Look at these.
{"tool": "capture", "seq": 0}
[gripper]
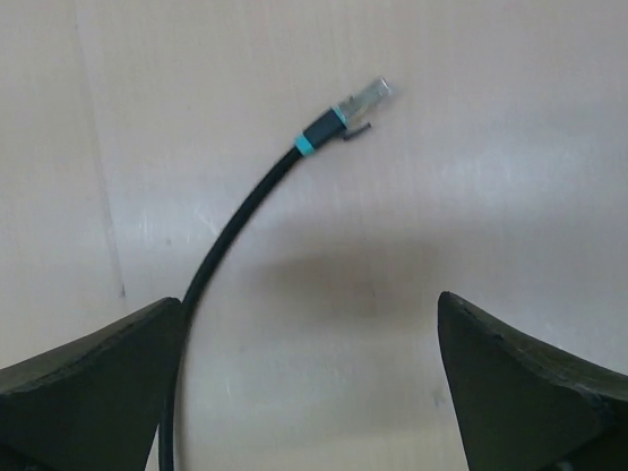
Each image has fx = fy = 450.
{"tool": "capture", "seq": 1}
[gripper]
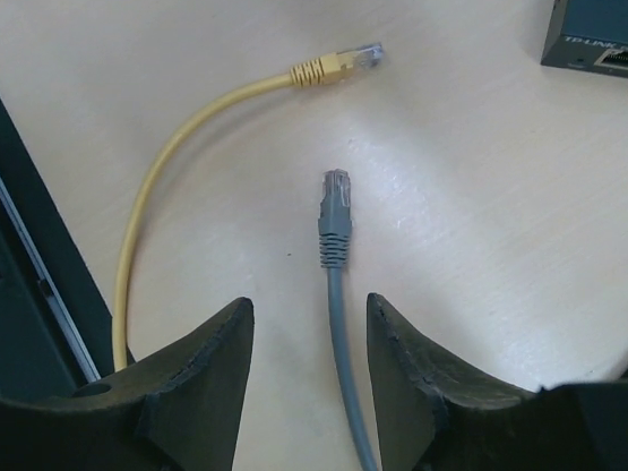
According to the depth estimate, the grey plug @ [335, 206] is 19.5 centimeters from the camera.
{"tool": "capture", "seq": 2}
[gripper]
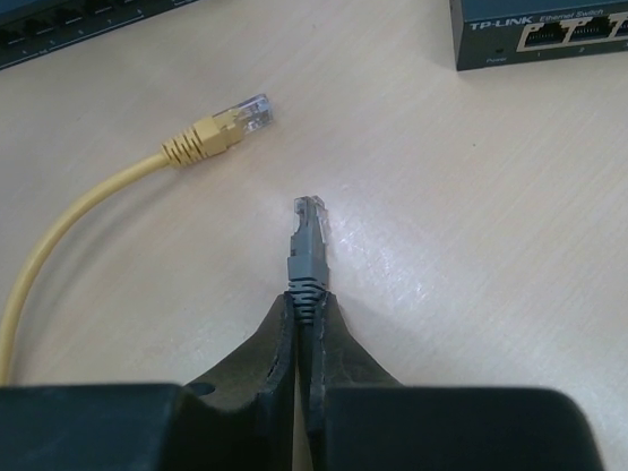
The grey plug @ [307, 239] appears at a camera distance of 14.6 centimeters.
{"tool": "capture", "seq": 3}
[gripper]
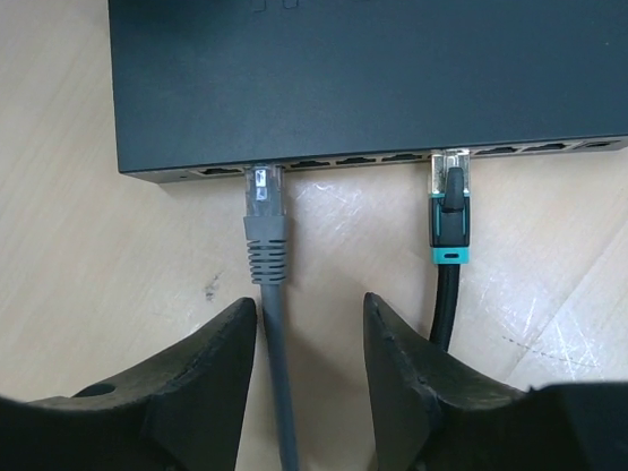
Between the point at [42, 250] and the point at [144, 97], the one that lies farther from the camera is the point at [42, 250].
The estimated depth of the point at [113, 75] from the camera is 13.5 centimeters.
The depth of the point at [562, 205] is 14.4 centimeters.
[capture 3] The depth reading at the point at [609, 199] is 14.2 centimeters.
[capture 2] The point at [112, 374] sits 16.0 centimeters from the camera.
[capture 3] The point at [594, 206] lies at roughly 14.3 centimeters from the camera.
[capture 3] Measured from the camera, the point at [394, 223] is 15.0 centimeters away.
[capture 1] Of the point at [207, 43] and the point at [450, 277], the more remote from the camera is the point at [207, 43].
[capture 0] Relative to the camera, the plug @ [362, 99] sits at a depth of 18.8 centimeters.
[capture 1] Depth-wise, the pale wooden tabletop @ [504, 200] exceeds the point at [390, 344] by 9.3 centimeters.
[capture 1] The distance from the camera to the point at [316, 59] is 20.9 centimeters.
